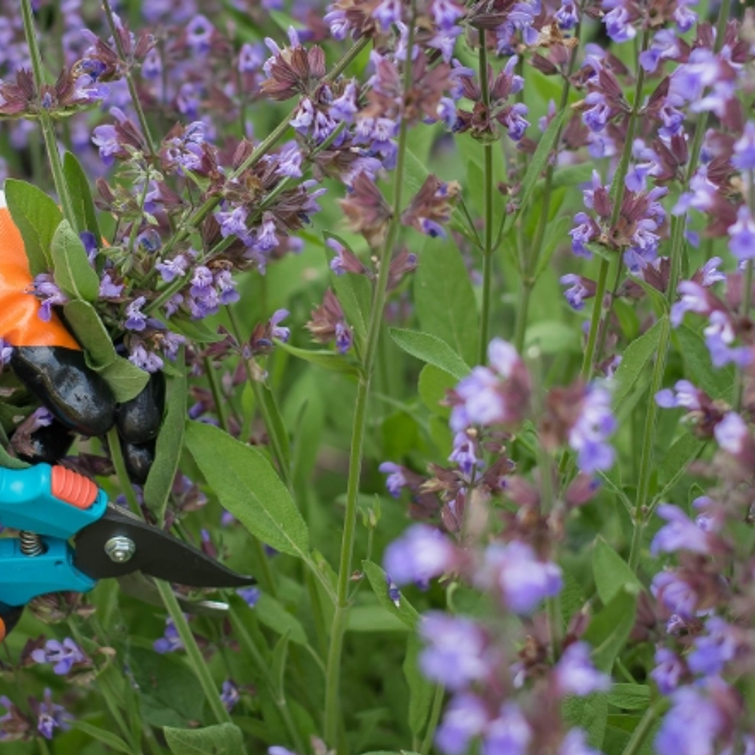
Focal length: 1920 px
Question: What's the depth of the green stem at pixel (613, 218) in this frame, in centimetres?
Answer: Approx. 68.3 centimetres

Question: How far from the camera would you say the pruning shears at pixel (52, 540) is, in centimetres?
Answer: Approx. 72.5 centimetres

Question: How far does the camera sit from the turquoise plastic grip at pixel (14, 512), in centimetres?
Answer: Approx. 70.6 centimetres

